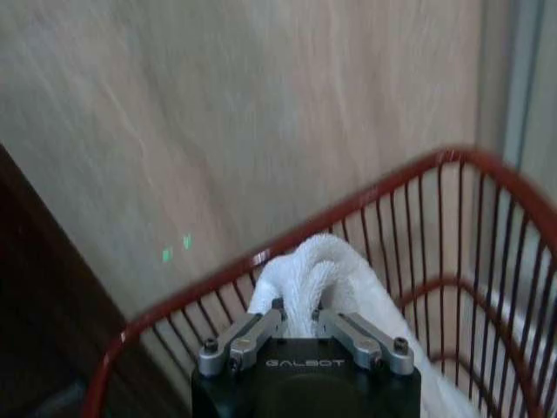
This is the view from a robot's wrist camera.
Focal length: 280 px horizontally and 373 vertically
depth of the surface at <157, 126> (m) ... 0.283
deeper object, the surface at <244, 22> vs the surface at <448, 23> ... surface at <448, 23>
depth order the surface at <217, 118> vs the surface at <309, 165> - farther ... surface at <309, 165>
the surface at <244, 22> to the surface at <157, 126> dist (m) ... 0.114
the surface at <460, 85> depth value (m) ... 0.352
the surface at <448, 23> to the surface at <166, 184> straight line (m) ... 0.344
